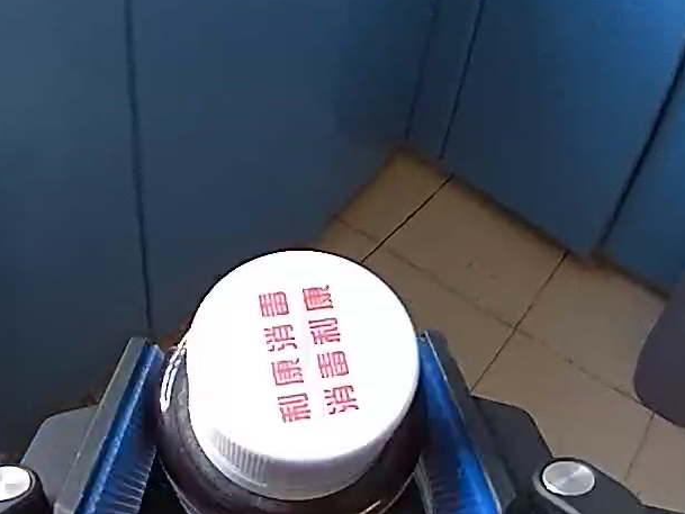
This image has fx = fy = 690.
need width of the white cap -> It measures about 1 in.
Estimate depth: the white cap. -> The white cap sits about 3 in away.
